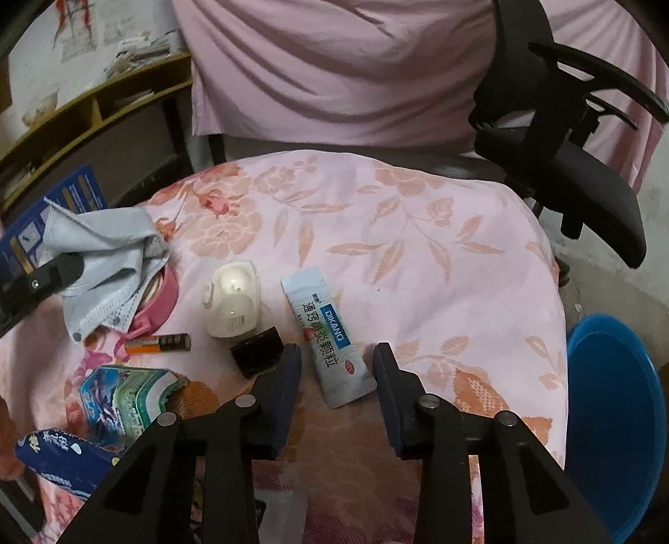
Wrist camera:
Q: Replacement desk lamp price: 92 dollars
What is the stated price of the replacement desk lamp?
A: 92 dollars
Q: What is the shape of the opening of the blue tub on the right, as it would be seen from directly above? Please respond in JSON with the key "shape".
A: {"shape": "round"}
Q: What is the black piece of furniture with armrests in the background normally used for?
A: Sitting on
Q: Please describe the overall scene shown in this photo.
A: Two black gripper jaws extend over a surface covered with a pale pink floral cloth, on which several small items are scattered, including a sachet, wrappers and a small black block. A black office chair and a blue tub stand beyond the surface on the right. A pink cloth hangs in the background, and a shelf is visible on the left.
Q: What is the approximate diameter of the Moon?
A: About 3,474 kilometres
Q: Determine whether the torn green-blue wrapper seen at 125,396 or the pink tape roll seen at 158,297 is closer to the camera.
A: the torn green-blue wrapper
